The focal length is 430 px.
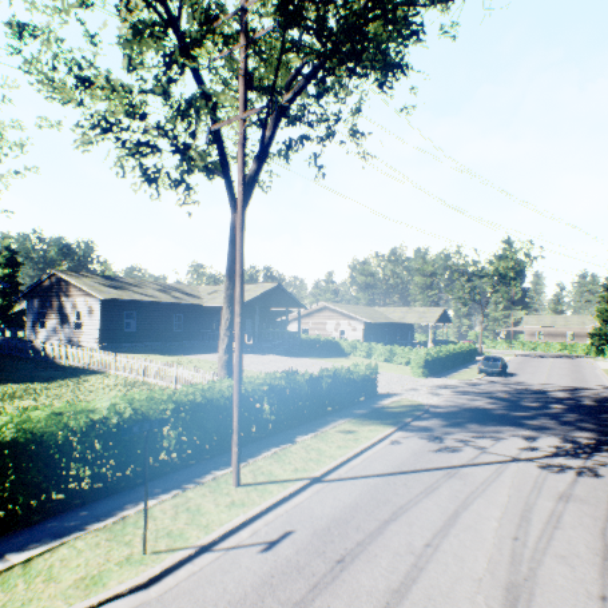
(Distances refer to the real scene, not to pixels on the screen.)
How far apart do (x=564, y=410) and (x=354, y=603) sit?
19.5 meters

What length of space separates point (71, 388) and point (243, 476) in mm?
12850

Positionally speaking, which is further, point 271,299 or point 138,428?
point 271,299

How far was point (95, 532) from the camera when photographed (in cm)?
773

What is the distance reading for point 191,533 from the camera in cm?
776

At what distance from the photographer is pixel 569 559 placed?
7.36m

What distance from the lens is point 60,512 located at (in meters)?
8.51

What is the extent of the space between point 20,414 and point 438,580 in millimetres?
9010

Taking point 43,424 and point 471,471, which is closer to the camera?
point 43,424

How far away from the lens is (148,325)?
35.1 metres

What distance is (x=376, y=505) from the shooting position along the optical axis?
9442mm

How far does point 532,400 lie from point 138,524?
902 inches

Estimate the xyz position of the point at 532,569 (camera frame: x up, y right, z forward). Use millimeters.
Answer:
(-4556, 3887, 6997)

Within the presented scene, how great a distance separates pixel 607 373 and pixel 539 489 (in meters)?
35.9

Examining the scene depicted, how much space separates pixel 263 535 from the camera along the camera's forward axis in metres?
8.00

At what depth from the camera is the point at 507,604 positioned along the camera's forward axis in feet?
19.9

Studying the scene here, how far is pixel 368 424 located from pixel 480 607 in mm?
10959

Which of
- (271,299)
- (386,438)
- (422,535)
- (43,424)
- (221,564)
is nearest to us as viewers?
(221,564)

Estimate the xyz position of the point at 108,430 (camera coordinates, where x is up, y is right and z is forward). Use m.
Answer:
(-2.97, -4.50, 9.64)

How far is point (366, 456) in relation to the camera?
13.1m

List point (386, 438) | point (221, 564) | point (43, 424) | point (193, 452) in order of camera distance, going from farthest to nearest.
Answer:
point (386, 438) → point (193, 452) → point (43, 424) → point (221, 564)

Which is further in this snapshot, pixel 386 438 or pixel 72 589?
pixel 386 438

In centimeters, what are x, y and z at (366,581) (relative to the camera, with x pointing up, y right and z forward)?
(-447, 100, 655)
